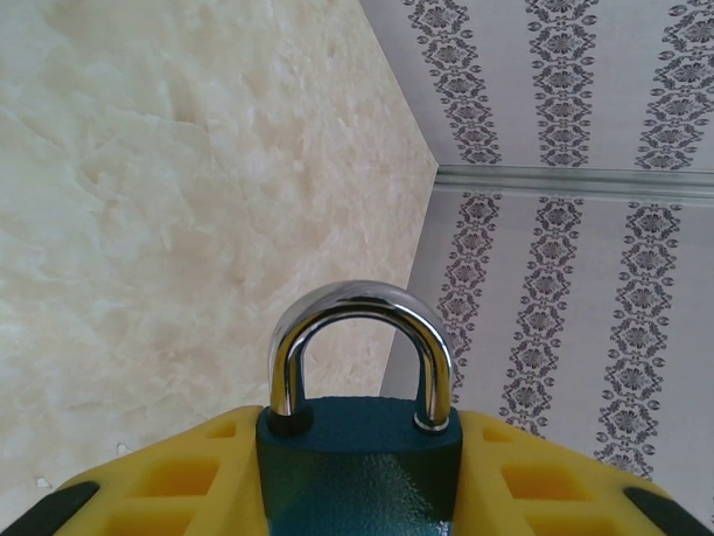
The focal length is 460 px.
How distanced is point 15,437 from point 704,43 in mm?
684

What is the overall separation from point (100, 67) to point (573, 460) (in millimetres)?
308

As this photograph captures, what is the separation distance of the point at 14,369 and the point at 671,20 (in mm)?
632

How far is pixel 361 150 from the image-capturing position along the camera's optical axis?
0.558 m

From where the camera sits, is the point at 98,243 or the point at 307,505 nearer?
the point at 307,505

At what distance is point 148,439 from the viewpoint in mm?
333

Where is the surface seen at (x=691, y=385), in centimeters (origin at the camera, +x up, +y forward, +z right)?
(-15.8, 61.0, 44.9)

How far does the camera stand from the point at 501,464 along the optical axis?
0.071 metres

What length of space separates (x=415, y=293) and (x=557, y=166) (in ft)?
1.037

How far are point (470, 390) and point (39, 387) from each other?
601 millimetres

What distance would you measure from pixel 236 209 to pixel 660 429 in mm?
614

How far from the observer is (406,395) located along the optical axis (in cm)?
75.5

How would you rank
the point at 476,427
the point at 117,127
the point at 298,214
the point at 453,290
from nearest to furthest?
1. the point at 476,427
2. the point at 117,127
3. the point at 298,214
4. the point at 453,290

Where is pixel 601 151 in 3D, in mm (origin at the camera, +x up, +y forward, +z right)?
(175, 686, 367)

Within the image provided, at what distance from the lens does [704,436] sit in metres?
0.587

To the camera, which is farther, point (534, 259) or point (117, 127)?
point (534, 259)

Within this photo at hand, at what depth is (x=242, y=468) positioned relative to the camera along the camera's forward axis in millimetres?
68

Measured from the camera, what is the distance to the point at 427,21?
54.6cm

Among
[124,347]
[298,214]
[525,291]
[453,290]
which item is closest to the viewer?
[124,347]

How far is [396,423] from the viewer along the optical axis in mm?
85

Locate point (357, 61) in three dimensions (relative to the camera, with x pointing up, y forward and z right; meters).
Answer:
(0.235, 0.522, 0.001)

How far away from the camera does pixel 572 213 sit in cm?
75.3

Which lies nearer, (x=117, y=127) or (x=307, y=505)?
(x=307, y=505)
